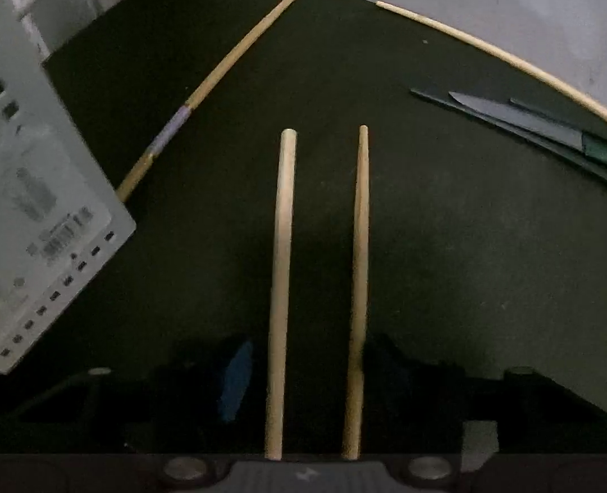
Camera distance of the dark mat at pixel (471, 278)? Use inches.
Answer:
Approximately 7 in.
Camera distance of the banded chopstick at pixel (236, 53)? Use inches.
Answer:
Approximately 10 in.
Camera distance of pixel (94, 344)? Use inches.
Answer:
Approximately 7 in.
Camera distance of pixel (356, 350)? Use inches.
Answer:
Approximately 7 in.
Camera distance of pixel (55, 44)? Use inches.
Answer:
Approximately 19 in.
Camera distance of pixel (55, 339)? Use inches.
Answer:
Approximately 7 in.
